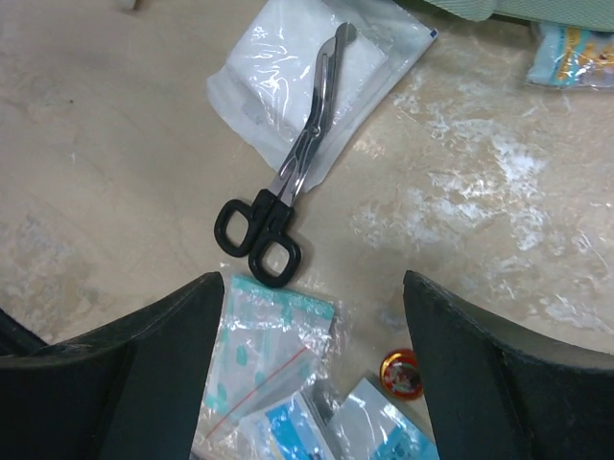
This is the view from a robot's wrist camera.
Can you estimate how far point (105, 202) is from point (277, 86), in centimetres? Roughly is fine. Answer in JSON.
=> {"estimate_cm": 16}
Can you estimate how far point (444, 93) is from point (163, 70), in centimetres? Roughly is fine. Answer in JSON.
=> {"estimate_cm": 18}
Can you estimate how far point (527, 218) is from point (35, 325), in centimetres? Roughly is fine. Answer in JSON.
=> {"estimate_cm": 35}
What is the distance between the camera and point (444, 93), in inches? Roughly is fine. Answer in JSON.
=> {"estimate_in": 8}
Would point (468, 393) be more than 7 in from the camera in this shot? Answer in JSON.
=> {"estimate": false}
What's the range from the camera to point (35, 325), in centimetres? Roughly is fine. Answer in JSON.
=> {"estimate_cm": 29}
